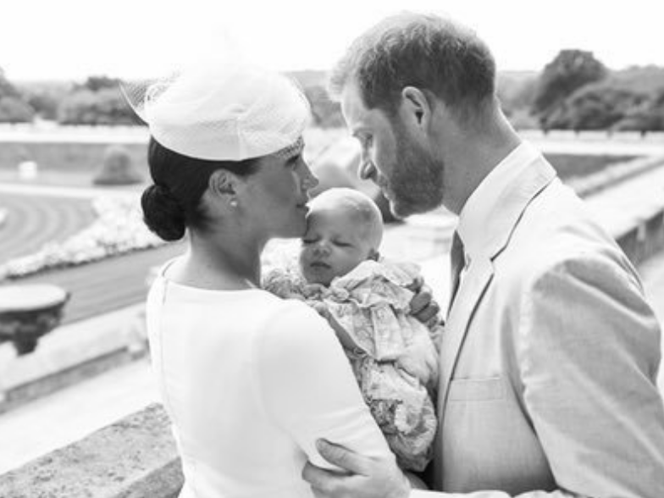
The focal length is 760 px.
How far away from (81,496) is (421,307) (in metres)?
0.96

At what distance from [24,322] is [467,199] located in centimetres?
1027

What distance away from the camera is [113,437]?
2.18 m

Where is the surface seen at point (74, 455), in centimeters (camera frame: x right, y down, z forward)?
(-71, 57, 208)

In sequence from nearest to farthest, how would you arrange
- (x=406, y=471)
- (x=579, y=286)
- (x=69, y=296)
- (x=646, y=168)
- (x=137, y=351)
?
(x=579, y=286)
(x=406, y=471)
(x=137, y=351)
(x=69, y=296)
(x=646, y=168)

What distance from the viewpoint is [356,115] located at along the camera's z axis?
5.40ft

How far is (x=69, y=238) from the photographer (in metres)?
22.7

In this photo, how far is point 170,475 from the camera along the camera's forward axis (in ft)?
6.67

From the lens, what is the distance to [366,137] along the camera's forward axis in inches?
64.9

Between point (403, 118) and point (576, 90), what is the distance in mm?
38020

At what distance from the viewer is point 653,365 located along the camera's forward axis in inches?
50.0

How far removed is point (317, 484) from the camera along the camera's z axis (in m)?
1.33

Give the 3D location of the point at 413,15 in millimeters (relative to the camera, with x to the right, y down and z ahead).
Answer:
(169, -484, 1568)

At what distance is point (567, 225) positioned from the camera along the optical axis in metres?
1.37

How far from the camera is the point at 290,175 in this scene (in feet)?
4.67

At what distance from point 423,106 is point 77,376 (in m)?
8.77

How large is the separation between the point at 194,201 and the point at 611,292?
0.74 metres

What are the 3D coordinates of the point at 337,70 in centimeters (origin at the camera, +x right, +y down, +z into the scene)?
(1, -39, 166)

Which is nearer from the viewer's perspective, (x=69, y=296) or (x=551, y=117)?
(x=69, y=296)

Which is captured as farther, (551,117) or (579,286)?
(551,117)

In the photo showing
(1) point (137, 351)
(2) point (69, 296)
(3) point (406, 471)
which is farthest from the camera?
(2) point (69, 296)

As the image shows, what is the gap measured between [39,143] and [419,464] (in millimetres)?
44306
